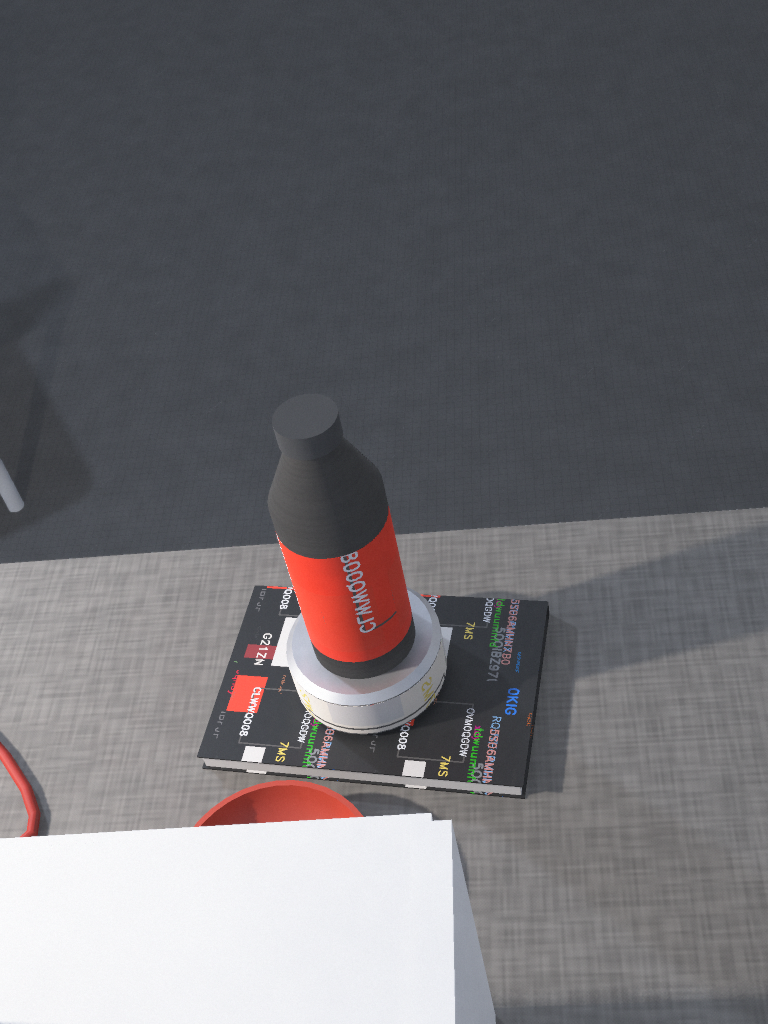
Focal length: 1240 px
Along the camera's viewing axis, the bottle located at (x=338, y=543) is 0.6 m out.
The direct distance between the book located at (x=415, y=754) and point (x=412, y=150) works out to 2.4 m.
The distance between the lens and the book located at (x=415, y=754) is 0.7 m.
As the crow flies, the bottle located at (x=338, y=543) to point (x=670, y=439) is 1.6 m.
